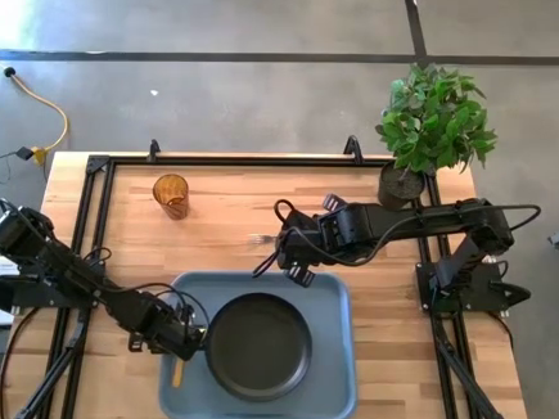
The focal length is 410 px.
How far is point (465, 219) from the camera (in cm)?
62.0
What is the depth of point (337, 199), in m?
0.773
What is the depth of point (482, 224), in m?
0.615
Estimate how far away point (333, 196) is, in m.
0.774
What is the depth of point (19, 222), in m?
0.673
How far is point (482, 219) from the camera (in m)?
0.617
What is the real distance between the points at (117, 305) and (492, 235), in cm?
63.5
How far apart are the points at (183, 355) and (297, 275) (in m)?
0.265
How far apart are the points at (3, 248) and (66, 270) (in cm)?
10.7
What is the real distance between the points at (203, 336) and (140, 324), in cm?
17.7
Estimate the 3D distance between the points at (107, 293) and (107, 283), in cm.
1.8
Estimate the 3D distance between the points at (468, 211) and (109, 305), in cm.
61.2
